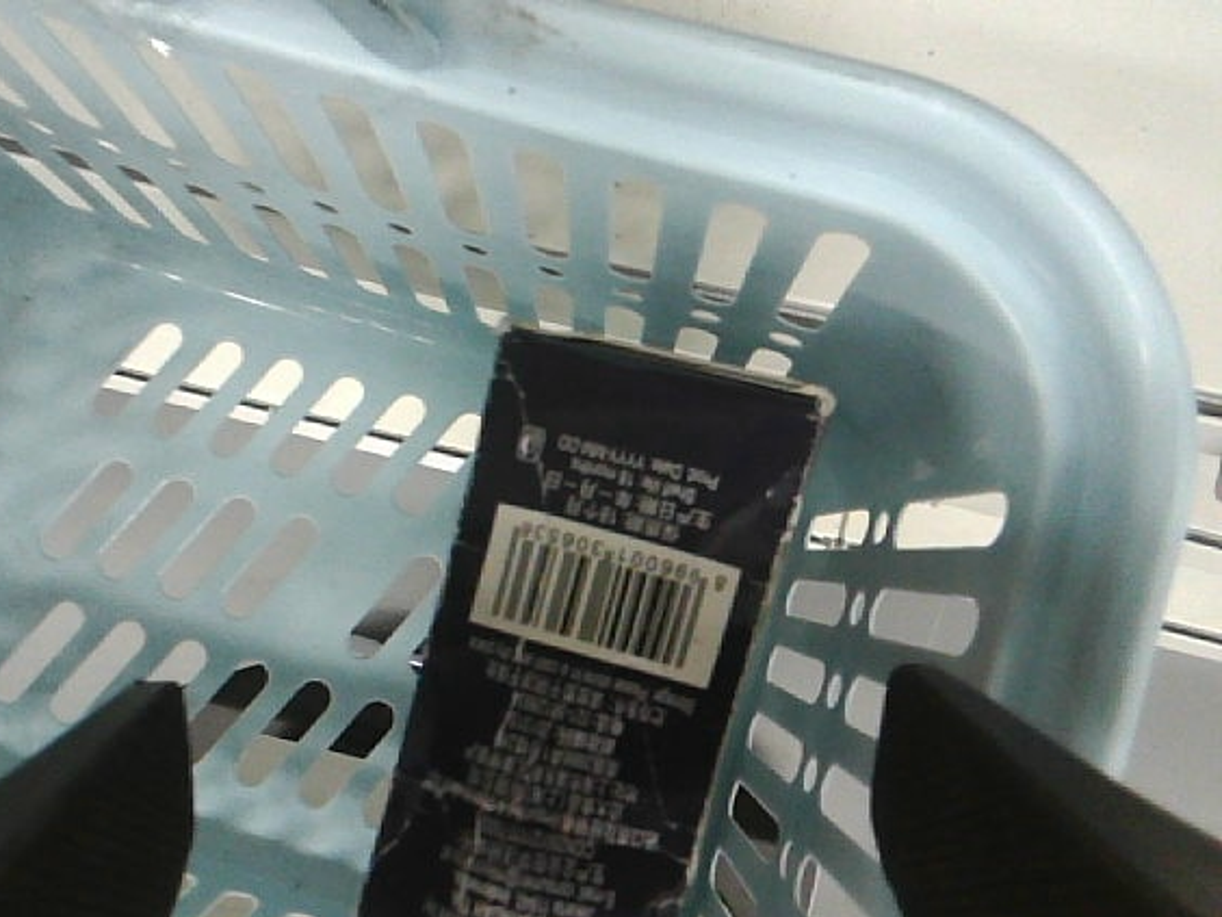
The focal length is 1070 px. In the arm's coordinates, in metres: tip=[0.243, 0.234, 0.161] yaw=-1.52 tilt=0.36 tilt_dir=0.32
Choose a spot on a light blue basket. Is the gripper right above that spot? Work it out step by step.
Light blue basket: pixel (334, 189)
Going straight down, the gripper lands at: (533, 734)
Offset right in the image ~ -0.047 m
Offset up in the image ~ 0.084 m
Image right, in the arm's axes = (cos(yaw), sin(yaw)) = (cos(-1.52), sin(-1.52)) = (0.051, -0.999)
Image up, in the arm's axes = (-sin(yaw), cos(yaw)) = (0.999, 0.051)
Move = offset right * image right + offset up * image up = -0.047 * (0.051, -0.999) + 0.084 * (0.999, 0.051) = (0.082, 0.051) m
New position = tip + move = (0.243, 0.234) + (0.082, 0.051) = (0.325, 0.285) m
Length of the move = sqrt(0.082**2 + 0.051**2) = 0.097 m
Lined up (within 0.02 m)? 0.097 >= 0.02, so no
